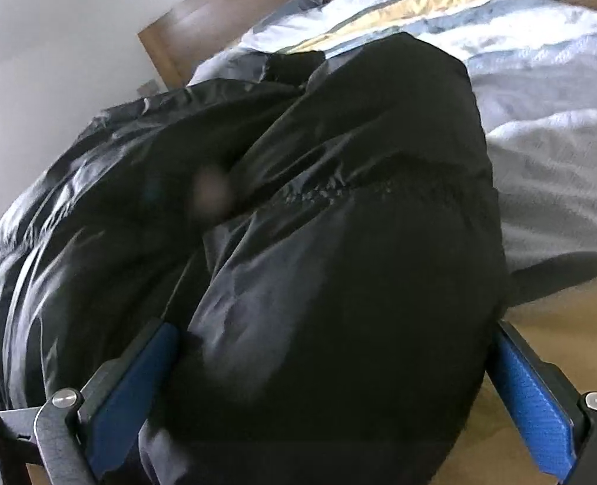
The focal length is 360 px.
(1) For this image, is the surface at (189, 176) less than 7 cm away from the camera? Answer yes or no.
Solution: no
(2) depth of the surface at (93, 97)
I need it in cm. Digits only.
Solution: 193.9
(3) Range to the surface at (376, 385), in cm? Digits only.
Solution: 9.3
(4) What distance separates the surface at (439, 290) from the camera, in cm? Digits only.
Solution: 10.6
(5) Work out how far the surface at (248, 449) is from the camera's viewpoint. I need it in cm. Digits only.
Solution: 8.6
(6) Roughly how far is the surface at (248, 449) from the surface at (189, 176) in the actual scene, in cm? Digits only.
Solution: 13.0
(7) How much distance separates the camera from the surface at (378, 135), in cm? Digits only.
Solution: 14.8
